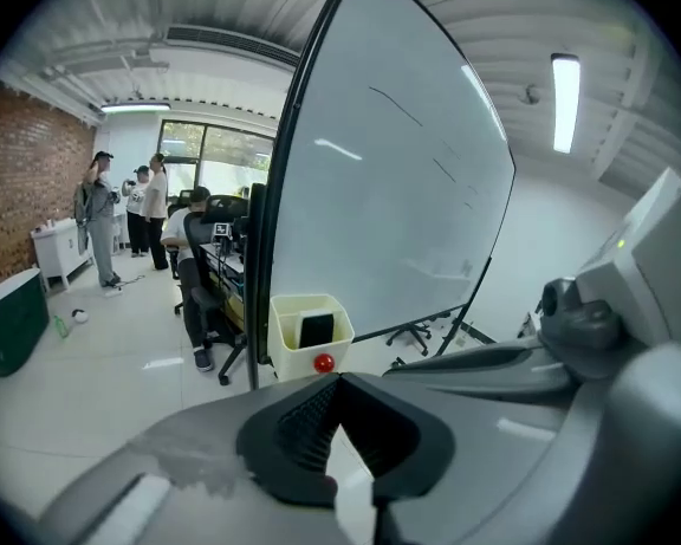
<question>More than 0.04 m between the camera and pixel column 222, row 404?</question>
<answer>Yes.</answer>
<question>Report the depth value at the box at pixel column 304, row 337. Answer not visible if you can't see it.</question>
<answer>0.252 m.</answer>
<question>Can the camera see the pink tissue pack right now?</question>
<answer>No.</answer>
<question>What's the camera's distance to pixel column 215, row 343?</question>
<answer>1.222 m.</answer>
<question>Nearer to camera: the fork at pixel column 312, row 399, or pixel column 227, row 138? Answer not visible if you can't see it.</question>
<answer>not visible</answer>
